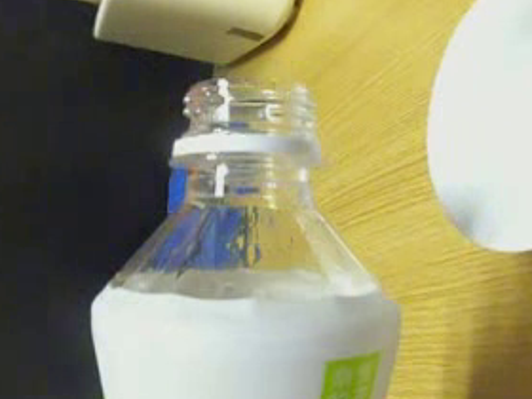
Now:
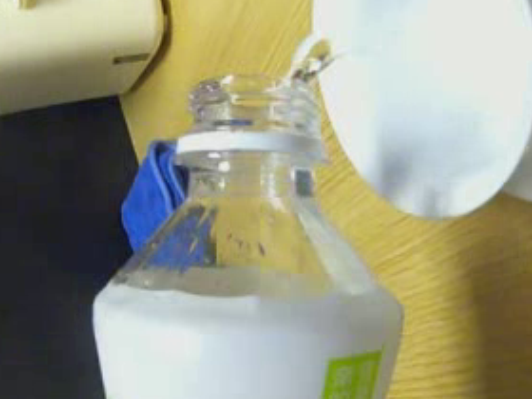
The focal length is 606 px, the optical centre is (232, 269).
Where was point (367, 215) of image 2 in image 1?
[410, 242]
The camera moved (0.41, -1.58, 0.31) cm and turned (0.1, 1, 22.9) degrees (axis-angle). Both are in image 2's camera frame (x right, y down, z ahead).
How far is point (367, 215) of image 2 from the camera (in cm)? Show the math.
Same point in image 1: (410, 242)
Lens distortion: too large to triangulate
Depth ≈ 27.1 cm
